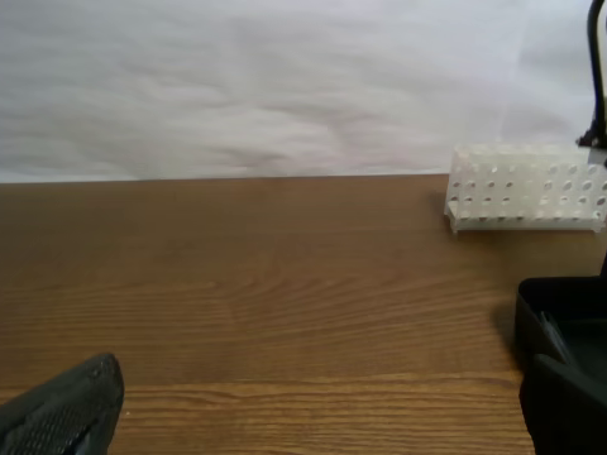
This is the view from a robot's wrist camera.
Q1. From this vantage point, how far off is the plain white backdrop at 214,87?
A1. 57.6 centimeters.

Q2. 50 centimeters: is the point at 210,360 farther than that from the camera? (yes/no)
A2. no

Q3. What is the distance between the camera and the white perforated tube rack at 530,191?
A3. Its depth is about 45.1 centimeters.

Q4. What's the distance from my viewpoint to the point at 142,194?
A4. Estimated at 60.2 centimeters.

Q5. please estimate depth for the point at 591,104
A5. 57.6 centimeters or so.

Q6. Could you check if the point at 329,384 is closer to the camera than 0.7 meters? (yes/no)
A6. yes

